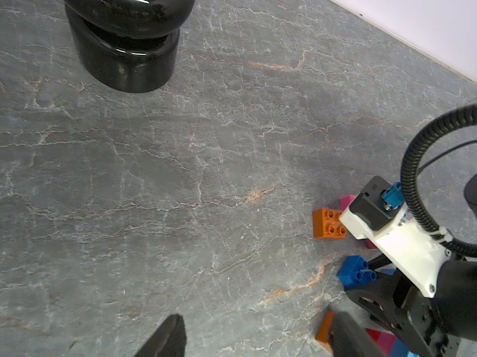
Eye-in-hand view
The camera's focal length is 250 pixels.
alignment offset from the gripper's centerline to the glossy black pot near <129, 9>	left 9 cm; up 11 cm
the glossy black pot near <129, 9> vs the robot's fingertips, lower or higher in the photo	higher
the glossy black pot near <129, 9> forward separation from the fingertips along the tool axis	14 cm
